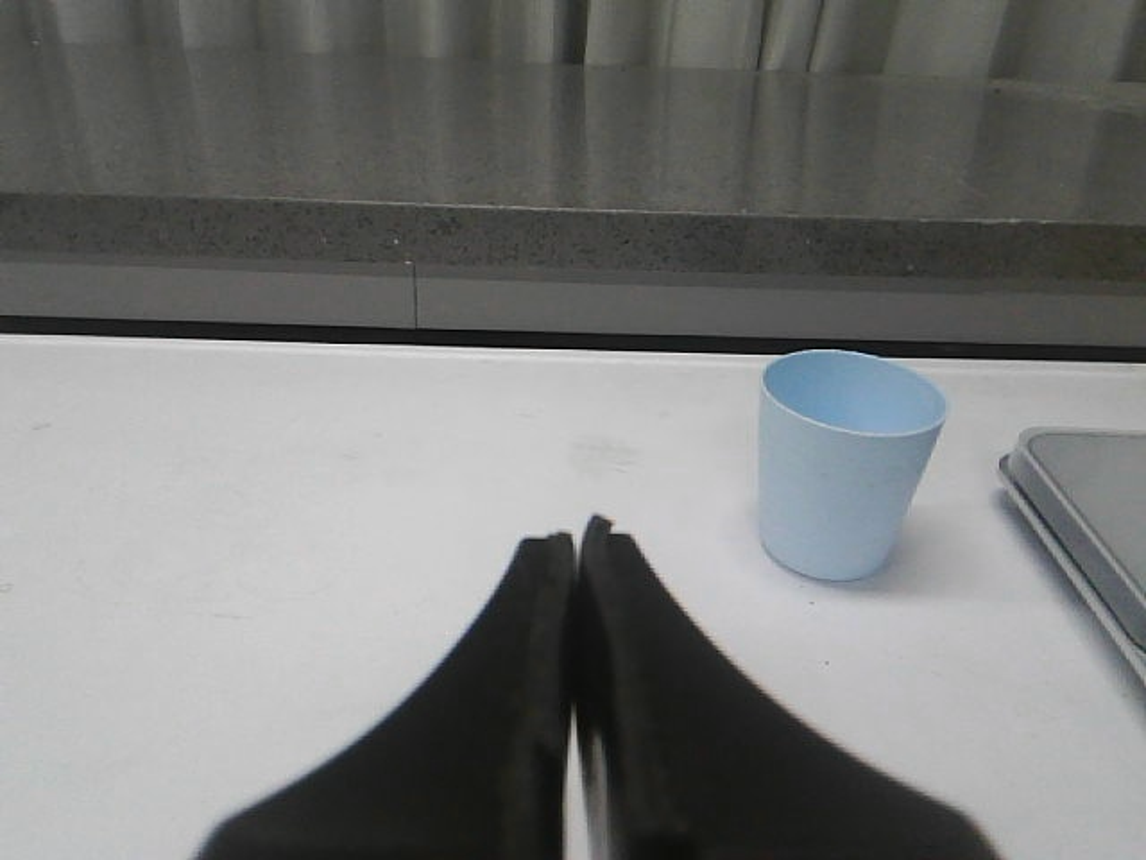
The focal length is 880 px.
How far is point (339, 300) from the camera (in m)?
0.578
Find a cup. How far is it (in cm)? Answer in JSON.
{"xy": [853, 502], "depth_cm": 35.8}
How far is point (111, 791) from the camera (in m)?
0.284
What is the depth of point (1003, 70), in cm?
114.6
